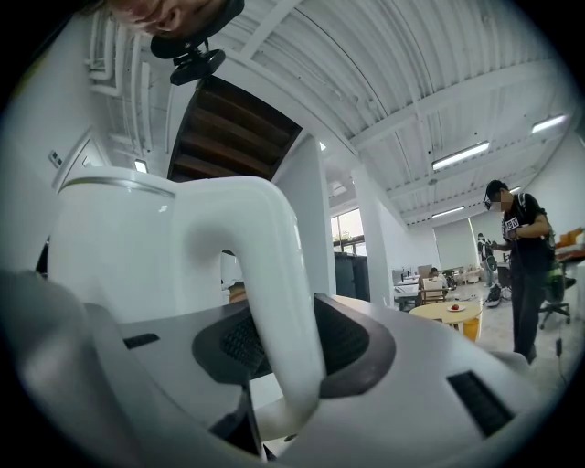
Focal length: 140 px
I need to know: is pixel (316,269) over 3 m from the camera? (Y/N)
N

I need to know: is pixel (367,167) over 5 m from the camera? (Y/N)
N

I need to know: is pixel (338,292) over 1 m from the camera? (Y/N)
Y

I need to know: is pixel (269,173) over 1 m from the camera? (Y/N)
Y

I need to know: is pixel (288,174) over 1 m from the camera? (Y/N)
Y

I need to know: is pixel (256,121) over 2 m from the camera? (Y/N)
N

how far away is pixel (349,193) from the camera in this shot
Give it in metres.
3.92 m

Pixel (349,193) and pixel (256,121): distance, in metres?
3.33 m

